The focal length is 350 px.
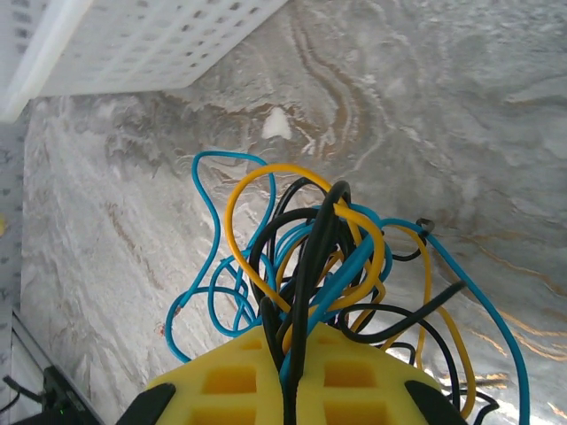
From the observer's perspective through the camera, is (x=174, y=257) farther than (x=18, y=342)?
No

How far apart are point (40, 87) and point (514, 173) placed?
0.602ft

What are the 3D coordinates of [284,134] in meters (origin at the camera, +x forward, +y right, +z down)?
(0.187, 0.000, -0.043)

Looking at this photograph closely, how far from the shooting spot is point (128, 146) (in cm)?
30.4

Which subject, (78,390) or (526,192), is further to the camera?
(78,390)

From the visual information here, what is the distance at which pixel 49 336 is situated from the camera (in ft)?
1.51

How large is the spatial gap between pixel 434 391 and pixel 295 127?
0.15 metres

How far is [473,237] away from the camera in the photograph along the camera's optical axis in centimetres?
12.8

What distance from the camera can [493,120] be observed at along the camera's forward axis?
123 mm

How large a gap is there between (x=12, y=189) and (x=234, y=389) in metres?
0.67

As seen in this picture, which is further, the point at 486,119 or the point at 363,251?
the point at 486,119

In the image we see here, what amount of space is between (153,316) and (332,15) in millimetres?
250

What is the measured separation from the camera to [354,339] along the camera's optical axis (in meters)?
0.08

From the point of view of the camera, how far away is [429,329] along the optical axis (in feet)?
0.42

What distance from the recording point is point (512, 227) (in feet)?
0.39

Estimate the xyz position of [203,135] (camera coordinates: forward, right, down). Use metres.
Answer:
(0.234, -0.055, -0.053)

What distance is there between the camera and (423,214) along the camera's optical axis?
14.0 centimetres
